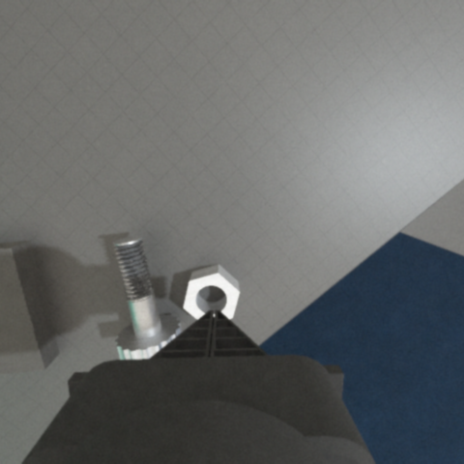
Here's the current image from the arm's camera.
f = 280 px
Is the bolt sitting left or right of the fingertips? Answer in JSON. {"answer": "left"}
sideways + vertical offset from gripper axis to the nut
Measure in mm. Answer in JSON. Positive means right and down. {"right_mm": 0, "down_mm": -8}
In the tool frame, what's the up-or-down component of the offset to the surface at <337, 265> from the tool axis? Measure in mm. Answer in JSON. Count down as positive. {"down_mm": -11}
I'd like the distance from the camera to the nut. Measure in mm. Answer in JSON. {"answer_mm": 211}
How close are the fingertips to the surface at <92, 226>, distance-wise? Measure in mm. Answer in JSON. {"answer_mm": 124}
How far do I need to slide sideways to line up with the surface at <337, 265>? Measure in mm. Answer in JSON. Use signs: + is right. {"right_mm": 99}
